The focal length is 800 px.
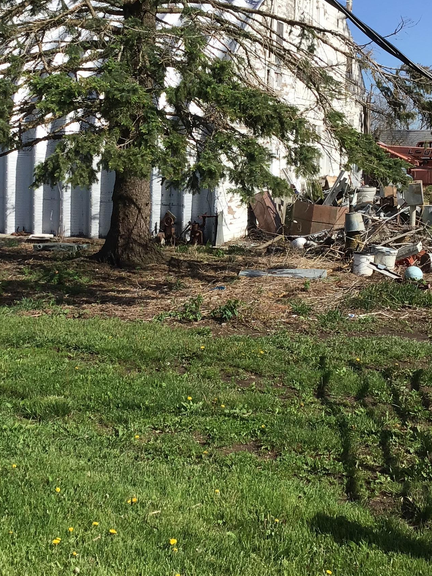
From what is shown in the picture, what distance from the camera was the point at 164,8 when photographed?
42.6 ft

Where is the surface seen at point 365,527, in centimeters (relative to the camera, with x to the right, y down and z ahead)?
(85, 137, 486)

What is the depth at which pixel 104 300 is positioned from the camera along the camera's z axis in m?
11.1

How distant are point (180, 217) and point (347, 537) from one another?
1260 cm

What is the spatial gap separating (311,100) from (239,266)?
25.6 feet

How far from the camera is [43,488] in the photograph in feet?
16.6

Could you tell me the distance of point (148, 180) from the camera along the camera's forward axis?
13.6 metres

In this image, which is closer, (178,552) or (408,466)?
(178,552)

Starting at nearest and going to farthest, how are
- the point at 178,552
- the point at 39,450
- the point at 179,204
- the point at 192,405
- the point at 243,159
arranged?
1. the point at 178,552
2. the point at 39,450
3. the point at 192,405
4. the point at 243,159
5. the point at 179,204

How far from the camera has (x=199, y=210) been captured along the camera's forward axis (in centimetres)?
1688

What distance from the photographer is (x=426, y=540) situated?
15.6ft

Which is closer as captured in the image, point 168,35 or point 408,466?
point 408,466

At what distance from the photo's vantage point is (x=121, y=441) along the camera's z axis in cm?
606

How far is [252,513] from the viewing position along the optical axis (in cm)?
491

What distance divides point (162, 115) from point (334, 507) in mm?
5632

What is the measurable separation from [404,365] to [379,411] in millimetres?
1464

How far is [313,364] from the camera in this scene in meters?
8.16

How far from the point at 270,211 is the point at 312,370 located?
9.93m

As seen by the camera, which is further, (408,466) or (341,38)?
(341,38)

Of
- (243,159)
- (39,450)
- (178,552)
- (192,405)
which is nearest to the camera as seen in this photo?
(178,552)

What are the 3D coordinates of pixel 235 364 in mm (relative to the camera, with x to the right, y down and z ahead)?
(189, 749, 8112)

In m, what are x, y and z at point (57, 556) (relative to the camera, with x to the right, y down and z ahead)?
(-0.83, 1.40, 4.26)

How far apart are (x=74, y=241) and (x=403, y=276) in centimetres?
720
